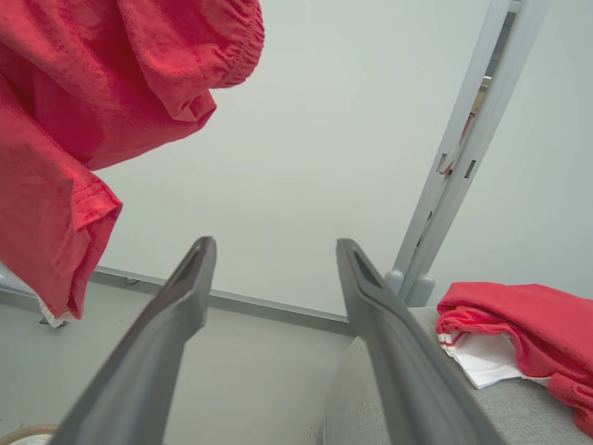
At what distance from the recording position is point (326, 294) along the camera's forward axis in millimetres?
738

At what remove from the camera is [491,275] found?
0.69 m

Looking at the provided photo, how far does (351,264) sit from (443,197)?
23.75 inches

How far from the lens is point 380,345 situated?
7.6 centimetres

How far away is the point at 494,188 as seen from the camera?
614 mm

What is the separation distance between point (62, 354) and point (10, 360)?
9.8 centimetres

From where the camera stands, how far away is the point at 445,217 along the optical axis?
0.65 metres

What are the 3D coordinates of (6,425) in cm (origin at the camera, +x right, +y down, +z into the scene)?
(-50.2, 35.6, 45.3)

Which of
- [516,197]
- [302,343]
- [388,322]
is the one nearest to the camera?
[388,322]

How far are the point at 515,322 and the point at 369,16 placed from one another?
1.584 feet

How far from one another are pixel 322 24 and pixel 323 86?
98 mm

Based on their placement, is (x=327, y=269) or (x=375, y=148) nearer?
(x=375, y=148)

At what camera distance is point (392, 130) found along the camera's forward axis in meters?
0.58

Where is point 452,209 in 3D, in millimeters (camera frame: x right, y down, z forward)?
(311, -26, 637)

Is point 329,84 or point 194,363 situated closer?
point 329,84

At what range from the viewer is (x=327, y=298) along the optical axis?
0.74 m

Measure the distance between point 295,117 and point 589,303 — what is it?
1.575ft

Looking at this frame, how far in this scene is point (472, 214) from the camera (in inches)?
25.12

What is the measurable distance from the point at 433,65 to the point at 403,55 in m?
0.05

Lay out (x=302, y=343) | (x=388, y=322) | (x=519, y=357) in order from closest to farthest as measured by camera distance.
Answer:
(x=388, y=322) → (x=519, y=357) → (x=302, y=343)

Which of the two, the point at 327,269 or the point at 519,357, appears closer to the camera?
the point at 519,357

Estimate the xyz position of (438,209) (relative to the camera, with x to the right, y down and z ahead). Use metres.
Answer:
(0.285, -0.027, 0.641)

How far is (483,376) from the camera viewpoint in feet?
1.03
